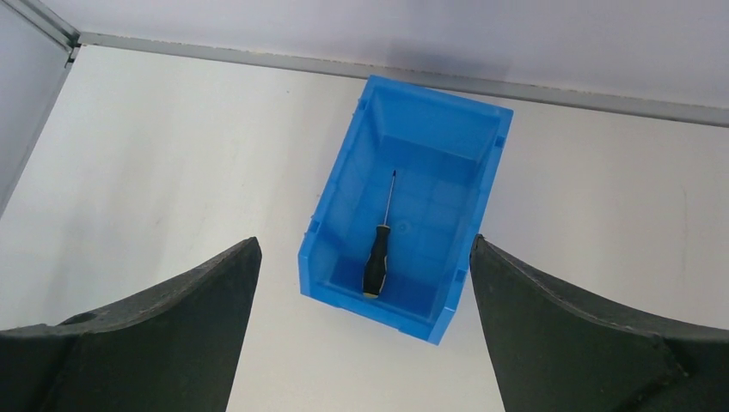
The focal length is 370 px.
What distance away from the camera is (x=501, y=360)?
11.4 cm

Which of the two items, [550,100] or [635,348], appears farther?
[550,100]

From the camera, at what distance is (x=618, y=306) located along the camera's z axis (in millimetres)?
84

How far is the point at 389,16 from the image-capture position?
0.427 meters

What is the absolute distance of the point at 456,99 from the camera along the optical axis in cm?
36.9

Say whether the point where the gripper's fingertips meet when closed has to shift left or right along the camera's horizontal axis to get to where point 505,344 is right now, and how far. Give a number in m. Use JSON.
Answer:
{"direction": "right", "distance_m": 0.043}

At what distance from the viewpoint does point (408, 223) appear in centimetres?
45.4

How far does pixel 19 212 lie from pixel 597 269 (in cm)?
76.3

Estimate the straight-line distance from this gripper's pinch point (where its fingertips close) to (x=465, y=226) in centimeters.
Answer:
24.7

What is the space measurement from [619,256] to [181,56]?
65.5 centimetres

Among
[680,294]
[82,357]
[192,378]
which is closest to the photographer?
[82,357]

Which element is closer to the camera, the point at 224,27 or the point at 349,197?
the point at 349,197

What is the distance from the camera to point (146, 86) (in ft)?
1.809

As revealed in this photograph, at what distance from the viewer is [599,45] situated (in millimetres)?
401

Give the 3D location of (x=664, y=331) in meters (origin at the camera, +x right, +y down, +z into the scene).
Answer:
(0.048, 0.020, 0.059)

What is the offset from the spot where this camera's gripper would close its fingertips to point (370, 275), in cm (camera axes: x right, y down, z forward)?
(0.4, 6.3, 27.4)

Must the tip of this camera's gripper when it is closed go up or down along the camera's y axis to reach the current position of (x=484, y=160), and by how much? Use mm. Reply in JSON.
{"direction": "up", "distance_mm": 65}

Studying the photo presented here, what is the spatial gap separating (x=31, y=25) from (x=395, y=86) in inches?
23.60

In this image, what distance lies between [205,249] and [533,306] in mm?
457

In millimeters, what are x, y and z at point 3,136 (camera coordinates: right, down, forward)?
(-545, -104, 549)

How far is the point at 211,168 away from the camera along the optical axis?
504 mm

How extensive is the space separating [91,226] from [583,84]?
678mm

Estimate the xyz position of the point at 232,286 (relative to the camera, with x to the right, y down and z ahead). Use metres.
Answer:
(-0.043, 0.026, 0.118)

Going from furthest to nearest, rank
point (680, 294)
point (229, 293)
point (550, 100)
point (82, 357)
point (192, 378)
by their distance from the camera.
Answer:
point (550, 100) → point (680, 294) → point (229, 293) → point (192, 378) → point (82, 357)

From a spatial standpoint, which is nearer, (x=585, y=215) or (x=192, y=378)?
(x=192, y=378)

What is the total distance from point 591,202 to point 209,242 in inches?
18.73

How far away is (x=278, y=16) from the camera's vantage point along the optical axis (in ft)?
1.527
